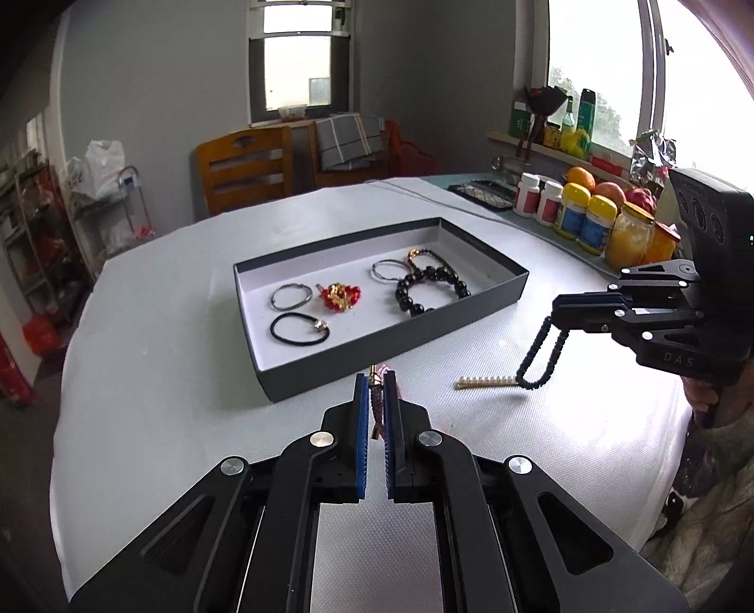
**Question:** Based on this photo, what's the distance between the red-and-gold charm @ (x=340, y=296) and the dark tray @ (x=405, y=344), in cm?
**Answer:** I get 9.7 centimetres.

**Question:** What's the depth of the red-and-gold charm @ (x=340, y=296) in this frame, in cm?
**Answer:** 30.8 centimetres.

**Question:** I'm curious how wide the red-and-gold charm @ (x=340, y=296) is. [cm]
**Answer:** I'd say 4.2 centimetres.

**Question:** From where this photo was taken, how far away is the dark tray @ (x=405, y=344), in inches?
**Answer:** 9.9 inches or so.

